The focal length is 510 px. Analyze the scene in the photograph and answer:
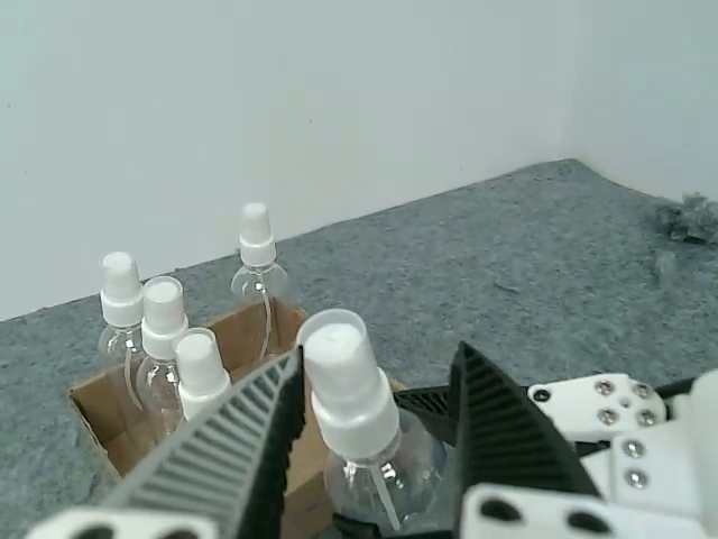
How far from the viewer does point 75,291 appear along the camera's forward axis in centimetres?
50.8

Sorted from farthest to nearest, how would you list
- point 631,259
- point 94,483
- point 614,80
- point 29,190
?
point 614,80, point 631,259, point 29,190, point 94,483

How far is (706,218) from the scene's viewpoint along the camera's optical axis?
60.9cm

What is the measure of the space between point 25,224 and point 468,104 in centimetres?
50.5

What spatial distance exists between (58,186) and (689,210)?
0.687 metres

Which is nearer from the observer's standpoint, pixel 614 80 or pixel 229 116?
pixel 229 116

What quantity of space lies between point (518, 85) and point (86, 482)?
647 mm

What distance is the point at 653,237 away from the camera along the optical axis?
23.95 inches

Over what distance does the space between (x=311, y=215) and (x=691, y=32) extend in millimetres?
516

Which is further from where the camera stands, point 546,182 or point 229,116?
point 546,182

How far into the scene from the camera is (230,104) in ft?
1.607

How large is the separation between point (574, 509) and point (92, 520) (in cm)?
6.6

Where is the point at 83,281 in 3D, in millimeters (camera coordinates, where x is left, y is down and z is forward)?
(275, 8, 511)

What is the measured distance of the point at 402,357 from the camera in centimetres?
47.0

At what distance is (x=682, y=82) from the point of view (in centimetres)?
64.4

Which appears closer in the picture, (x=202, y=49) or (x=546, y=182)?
(x=202, y=49)

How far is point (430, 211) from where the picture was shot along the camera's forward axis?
670 millimetres

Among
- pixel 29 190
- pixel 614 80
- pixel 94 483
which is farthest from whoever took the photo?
pixel 614 80

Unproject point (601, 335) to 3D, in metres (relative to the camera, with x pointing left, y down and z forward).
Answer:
(-0.234, 0.059, 0.486)

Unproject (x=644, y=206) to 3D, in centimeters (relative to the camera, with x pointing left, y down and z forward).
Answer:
(-37.8, -8.8, 66.9)

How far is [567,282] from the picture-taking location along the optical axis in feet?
1.804

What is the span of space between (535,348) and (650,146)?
0.414 m

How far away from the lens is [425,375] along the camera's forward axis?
45.2 cm
